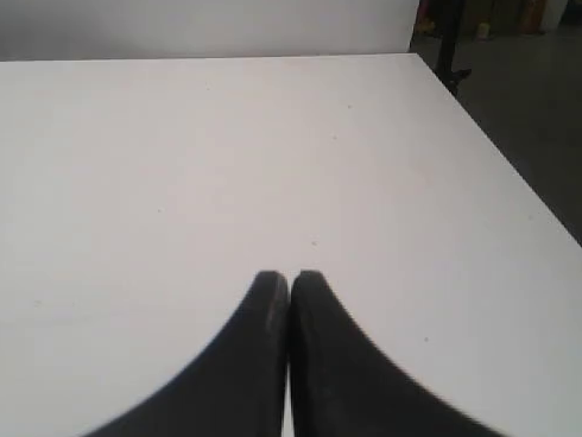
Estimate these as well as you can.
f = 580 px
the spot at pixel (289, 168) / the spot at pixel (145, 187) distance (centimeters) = 12.1
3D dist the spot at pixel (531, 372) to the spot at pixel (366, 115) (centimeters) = 31.7
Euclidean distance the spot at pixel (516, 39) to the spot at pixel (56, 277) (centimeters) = 328.5
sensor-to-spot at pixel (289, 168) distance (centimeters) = 50.0
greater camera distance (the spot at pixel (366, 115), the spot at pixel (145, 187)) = spot at pixel (366, 115)
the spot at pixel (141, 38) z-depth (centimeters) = 68.1
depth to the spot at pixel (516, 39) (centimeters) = 318.3
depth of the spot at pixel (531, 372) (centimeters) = 34.2
